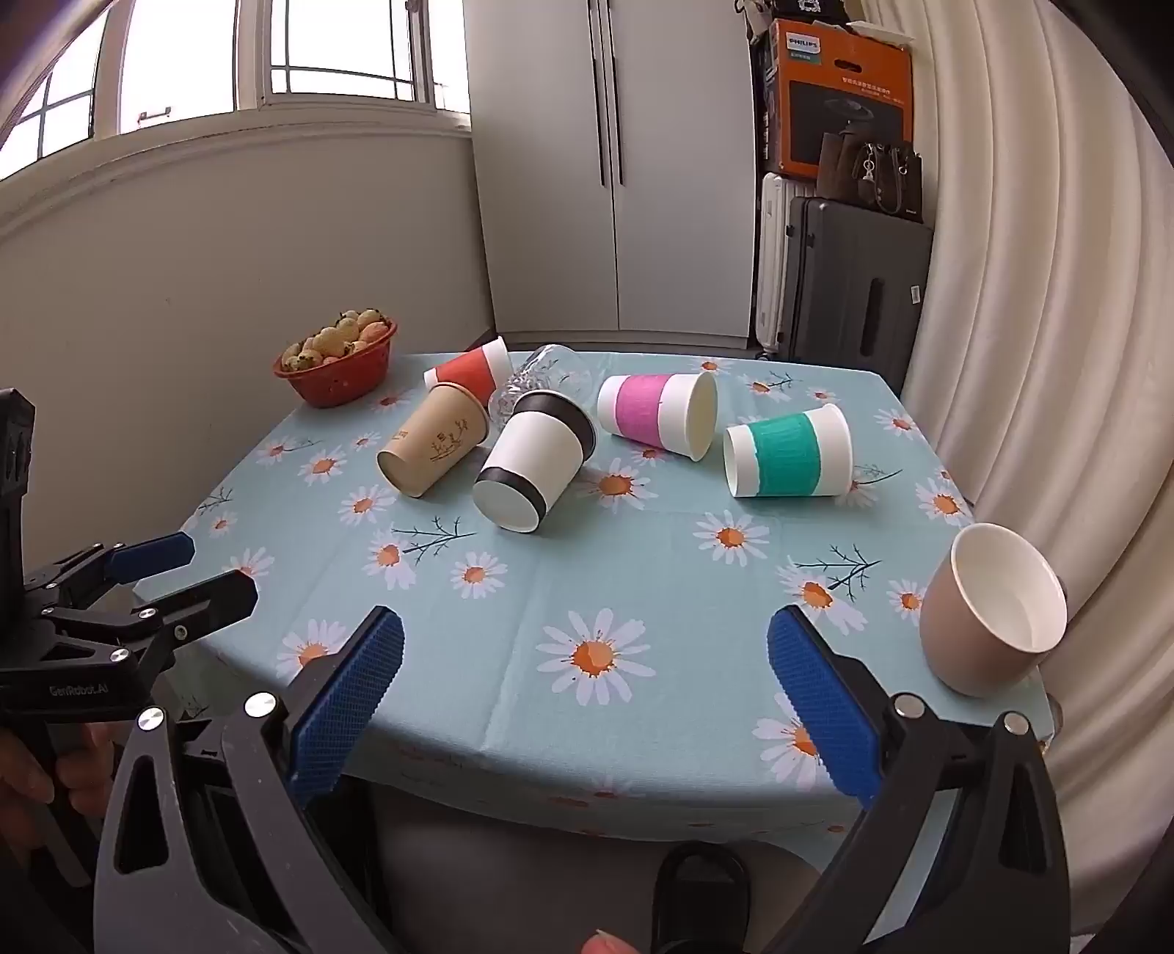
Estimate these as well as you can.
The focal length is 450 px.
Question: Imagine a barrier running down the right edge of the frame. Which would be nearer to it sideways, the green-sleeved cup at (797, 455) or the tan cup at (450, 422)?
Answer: The green-sleeved cup.

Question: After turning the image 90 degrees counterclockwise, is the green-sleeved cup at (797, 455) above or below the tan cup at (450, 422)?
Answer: Above.

